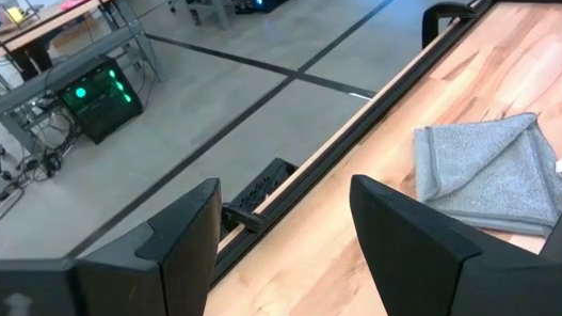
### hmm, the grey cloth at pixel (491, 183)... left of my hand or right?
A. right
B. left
A

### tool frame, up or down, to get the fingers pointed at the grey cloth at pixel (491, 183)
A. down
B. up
A

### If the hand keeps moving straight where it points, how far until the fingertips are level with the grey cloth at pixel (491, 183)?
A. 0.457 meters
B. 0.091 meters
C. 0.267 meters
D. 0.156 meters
C

